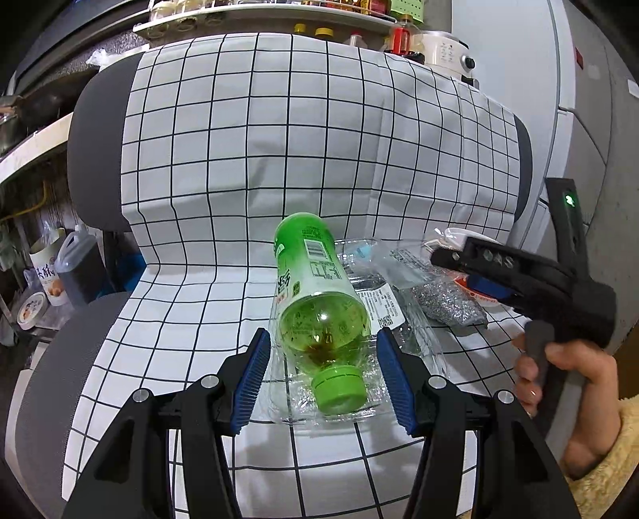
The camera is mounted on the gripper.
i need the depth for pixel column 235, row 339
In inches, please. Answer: approx. 9.1 inches
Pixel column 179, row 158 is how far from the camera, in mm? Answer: approx. 233 millimetres
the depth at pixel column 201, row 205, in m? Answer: approx. 0.267 metres
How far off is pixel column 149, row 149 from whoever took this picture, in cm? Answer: approx. 21.6 centimetres
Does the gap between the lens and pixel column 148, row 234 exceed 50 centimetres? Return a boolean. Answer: false
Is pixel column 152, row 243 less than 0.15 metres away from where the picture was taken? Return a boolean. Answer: false
